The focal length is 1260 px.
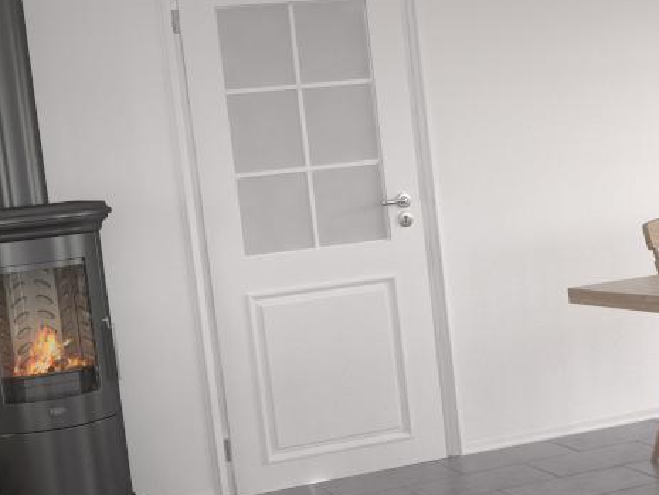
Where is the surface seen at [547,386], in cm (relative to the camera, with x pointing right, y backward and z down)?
(91, -519, 58)

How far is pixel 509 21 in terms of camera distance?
5114mm

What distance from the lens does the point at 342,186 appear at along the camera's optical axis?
4932 mm

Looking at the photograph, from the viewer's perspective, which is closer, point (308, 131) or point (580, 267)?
point (308, 131)

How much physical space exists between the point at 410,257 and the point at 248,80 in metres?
0.94

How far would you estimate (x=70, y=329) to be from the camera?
4010 mm

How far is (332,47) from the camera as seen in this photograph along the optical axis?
193 inches

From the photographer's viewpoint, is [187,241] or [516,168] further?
[516,168]

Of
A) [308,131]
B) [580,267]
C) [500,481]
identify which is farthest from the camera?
[580,267]

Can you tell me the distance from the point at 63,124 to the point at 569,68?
2.07 m

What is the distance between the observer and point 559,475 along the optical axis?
179 inches

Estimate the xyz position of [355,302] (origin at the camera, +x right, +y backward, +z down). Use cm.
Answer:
(10, -493, 22)

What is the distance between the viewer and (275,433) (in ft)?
15.9

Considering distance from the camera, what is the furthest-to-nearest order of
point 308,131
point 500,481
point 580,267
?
point 580,267
point 308,131
point 500,481

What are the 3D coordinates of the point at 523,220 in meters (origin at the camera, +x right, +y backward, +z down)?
(0.80, -5.15, -0.11)

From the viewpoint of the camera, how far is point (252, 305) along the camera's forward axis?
4806 mm

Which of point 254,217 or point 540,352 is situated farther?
point 540,352

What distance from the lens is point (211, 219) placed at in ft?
15.6

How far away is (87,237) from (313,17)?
54.1 inches

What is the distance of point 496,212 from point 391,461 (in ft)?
3.59

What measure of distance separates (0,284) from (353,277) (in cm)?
148

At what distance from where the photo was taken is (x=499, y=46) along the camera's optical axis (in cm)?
510

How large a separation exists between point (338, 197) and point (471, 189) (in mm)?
560
